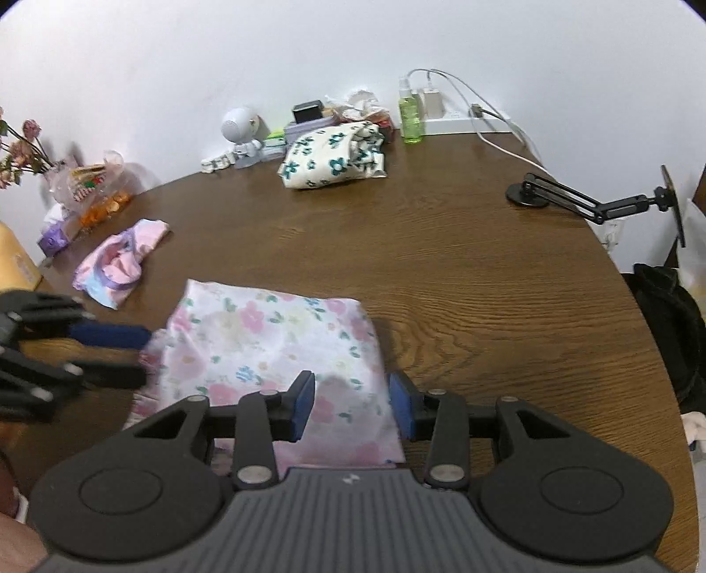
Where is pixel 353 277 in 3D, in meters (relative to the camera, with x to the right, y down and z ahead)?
(-0.002, -0.023, 0.321)

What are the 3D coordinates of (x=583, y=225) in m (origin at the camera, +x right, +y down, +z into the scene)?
(0.262, -0.087, 0.305)

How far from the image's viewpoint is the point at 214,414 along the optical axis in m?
0.08

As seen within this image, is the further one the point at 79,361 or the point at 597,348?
the point at 597,348

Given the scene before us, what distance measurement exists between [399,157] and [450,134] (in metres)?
0.14

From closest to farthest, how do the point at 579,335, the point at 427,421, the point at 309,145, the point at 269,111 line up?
1. the point at 427,421
2. the point at 579,335
3. the point at 309,145
4. the point at 269,111

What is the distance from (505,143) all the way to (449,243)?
31.8 centimetres

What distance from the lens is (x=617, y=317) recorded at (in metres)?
0.22

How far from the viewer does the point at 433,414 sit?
0.306 ft

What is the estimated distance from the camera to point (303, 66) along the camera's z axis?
538 mm

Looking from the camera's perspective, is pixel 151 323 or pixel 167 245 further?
pixel 167 245

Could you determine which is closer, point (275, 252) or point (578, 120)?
point (275, 252)

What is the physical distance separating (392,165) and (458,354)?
357 millimetres

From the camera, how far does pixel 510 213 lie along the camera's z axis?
345 mm

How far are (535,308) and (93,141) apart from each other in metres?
1.14

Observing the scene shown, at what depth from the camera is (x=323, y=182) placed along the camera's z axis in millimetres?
455

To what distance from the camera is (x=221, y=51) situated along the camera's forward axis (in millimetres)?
513

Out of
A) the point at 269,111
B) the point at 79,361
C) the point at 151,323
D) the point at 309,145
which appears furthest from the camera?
the point at 269,111

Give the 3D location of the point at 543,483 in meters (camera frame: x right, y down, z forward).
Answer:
(0.037, 0.036, 0.050)

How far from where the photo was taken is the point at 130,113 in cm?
61.4

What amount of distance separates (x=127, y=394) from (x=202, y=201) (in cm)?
42.6

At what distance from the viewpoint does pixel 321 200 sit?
1.470 ft

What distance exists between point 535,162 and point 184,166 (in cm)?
80.1
